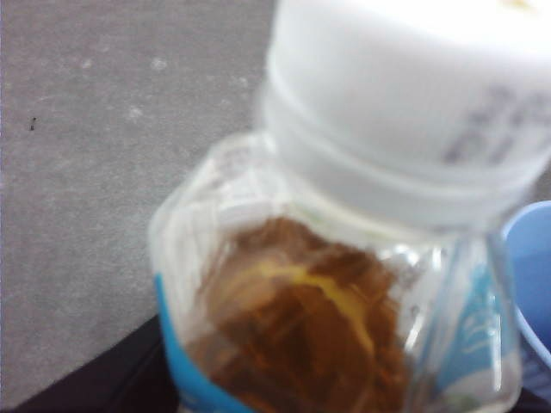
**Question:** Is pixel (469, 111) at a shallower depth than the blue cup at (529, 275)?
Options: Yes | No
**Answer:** No

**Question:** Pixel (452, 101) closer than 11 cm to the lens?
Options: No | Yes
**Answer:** No

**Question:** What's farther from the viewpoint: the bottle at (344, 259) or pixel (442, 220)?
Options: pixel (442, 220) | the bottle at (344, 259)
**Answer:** pixel (442, 220)

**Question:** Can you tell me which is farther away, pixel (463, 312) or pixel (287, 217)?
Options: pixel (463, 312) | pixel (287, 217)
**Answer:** pixel (287, 217)

